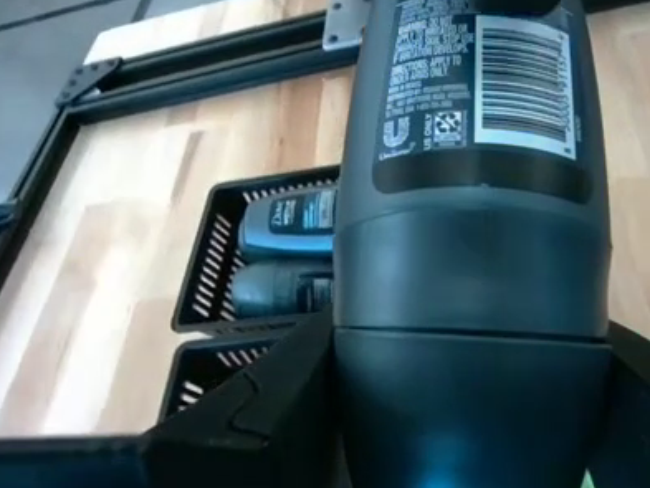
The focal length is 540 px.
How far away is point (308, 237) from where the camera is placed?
317 mm

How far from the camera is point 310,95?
0.517 m

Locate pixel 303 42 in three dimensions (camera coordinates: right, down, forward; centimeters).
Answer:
(-2.1, -21.6, 57.9)

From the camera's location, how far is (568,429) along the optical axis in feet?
0.227

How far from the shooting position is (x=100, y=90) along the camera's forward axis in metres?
0.656

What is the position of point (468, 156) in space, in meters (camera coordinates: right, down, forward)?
(0.019, -0.012, 0.069)

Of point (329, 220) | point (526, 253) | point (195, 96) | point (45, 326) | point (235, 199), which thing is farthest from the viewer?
point (195, 96)

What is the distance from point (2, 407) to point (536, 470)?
448mm

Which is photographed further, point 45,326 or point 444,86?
point 45,326

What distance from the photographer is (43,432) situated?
395 mm

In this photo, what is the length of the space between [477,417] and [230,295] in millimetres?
290

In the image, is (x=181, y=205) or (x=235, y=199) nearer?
(x=235, y=199)

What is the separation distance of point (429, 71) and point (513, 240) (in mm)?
27

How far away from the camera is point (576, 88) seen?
73 millimetres

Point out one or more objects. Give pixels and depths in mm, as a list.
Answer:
- grey tube [472, 230]: 68 mm

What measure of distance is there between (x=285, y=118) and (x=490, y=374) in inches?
18.35

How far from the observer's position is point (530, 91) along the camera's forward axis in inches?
2.79

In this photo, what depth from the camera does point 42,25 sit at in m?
3.397
